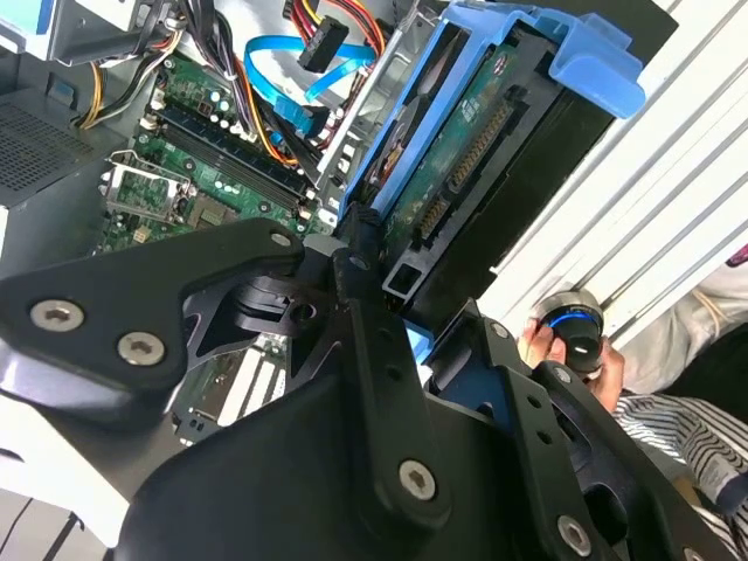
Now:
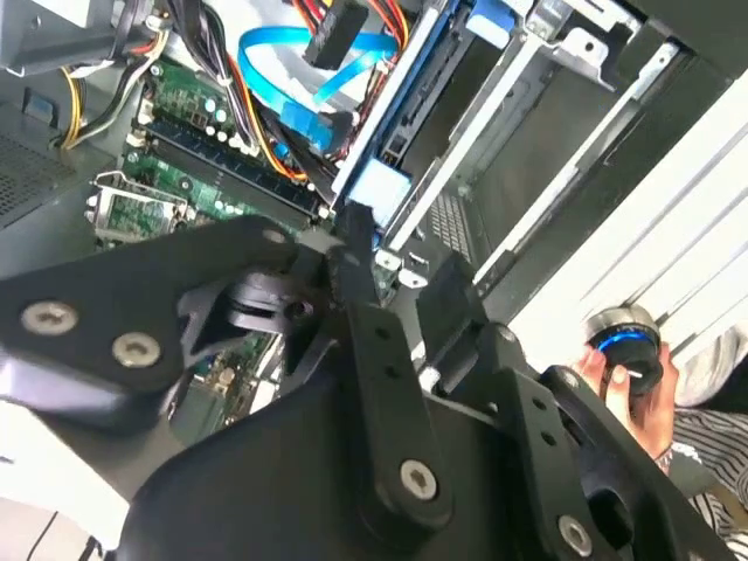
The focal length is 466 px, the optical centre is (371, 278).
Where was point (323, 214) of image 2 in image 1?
[310, 196]
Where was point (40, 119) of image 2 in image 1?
[61, 101]
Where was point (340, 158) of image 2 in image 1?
[325, 146]
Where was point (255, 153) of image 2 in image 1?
[253, 140]
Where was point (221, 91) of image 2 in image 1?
[225, 85]
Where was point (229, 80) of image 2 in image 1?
[234, 76]
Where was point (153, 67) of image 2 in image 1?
[167, 60]
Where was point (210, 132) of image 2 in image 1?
[214, 120]
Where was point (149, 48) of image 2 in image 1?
[165, 45]
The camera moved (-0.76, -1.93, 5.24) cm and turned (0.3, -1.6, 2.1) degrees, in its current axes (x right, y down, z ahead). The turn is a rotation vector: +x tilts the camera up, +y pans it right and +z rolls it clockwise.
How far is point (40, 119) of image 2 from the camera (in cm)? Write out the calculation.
Same point in image 1: (61, 101)
Lens distortion: small
Corrected for the turn = (61, 101) rotated by (-0.3, 1.6, -2.1) degrees = (74, 118)
Parallax in x = 74 - 40 = 34 px
Pixels from centre = 74 - 371 = -297 px
Depth = (focal length * move right - pixels from centre * move ahead) / parallax = (466 * (-0.76) - (-297) * 5.24) / 34 = (-354.16 - (-1556.28)) / 34 = 1202.12 / 34 = 35.4 cm
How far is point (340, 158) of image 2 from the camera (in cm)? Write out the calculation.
Same point in image 1: (325, 146)
Lens distortion: small
Corrected for the turn = (325, 146) rotated by (-0.3, 1.6, -2.1) degrees = (333, 150)
Parallax in y = 150 - 158 = -8 px, too small to triangulate
Estimated depth: about 29.6 cm
